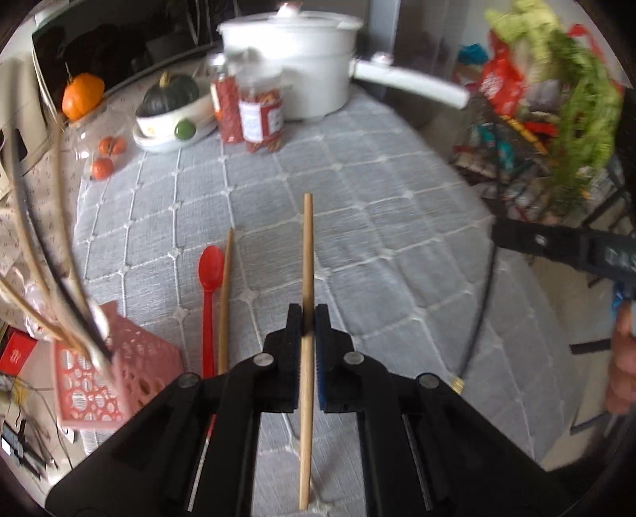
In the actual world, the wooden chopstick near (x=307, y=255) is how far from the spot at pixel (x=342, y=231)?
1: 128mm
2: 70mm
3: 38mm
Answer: 1: 128mm
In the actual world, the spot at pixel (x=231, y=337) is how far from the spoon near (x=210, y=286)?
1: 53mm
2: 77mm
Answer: 1: 53mm
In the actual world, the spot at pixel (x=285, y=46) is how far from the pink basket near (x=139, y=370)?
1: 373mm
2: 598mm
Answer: 1: 373mm
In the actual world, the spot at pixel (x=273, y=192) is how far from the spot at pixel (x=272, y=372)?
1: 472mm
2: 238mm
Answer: 2: 238mm
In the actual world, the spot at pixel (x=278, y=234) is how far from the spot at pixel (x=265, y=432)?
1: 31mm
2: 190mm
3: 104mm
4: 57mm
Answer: 2: 190mm
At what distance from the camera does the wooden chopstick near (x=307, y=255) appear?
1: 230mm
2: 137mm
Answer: 2: 137mm
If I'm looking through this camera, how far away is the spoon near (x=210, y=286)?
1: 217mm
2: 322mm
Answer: 1: 217mm
